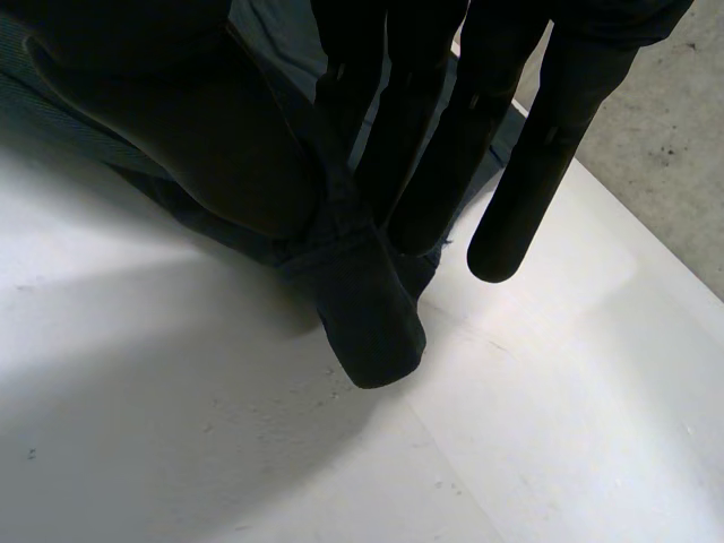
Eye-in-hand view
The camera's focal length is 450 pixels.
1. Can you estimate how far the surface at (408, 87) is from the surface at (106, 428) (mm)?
Just about 115 millimeters.
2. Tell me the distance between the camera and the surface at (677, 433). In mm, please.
It's roughly 243 millimeters from the lens.
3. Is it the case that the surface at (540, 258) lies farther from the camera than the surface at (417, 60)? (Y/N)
Y.
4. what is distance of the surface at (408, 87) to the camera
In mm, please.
I'd say 123 millimeters.
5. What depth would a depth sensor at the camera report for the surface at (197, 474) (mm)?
Close to 106 millimeters.
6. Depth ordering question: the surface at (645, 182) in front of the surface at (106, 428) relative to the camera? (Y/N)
N.
